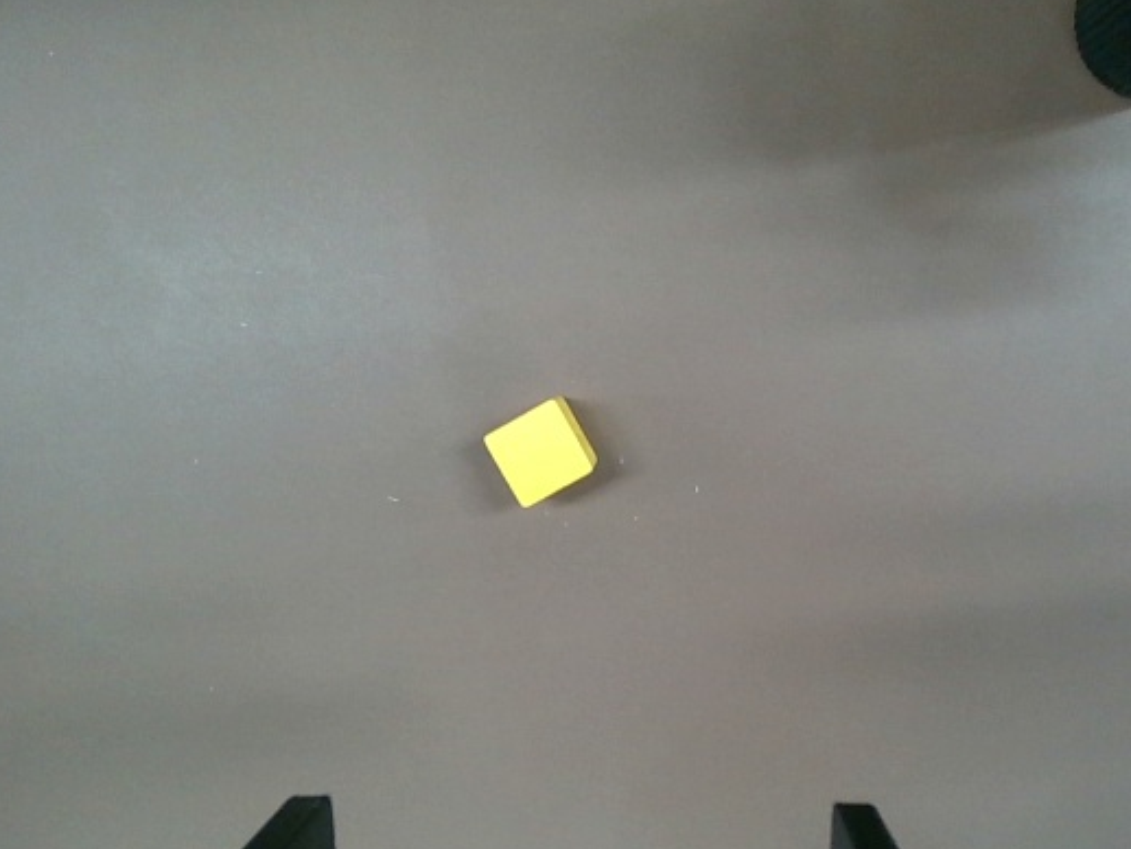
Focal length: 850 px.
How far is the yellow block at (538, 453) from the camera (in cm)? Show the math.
Physical size ≈ 5.3 cm
Edge pixels: (501, 474), (580, 431)
Size in pixels = √((580 − 501)² + (474 − 431)²) = 90 px
Depth = focal length × physical size ÷ size in pixels = 850 × 5.3 ÷ 90 = 50.1 cm
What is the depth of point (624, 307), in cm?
53.4
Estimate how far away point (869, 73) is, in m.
0.51
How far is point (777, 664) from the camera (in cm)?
57.8
